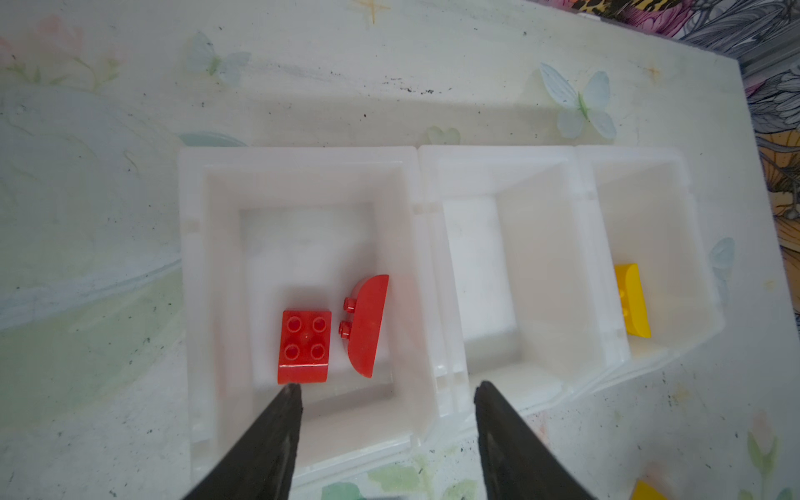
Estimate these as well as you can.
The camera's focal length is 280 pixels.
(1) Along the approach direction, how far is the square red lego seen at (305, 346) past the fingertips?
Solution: 7.3 cm
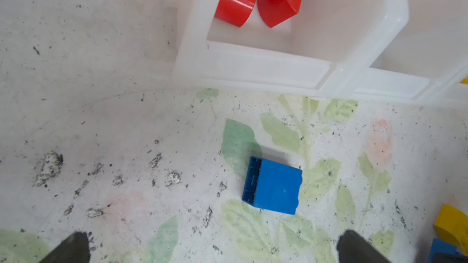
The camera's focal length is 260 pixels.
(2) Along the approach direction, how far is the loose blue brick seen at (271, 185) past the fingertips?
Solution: 7.2 cm
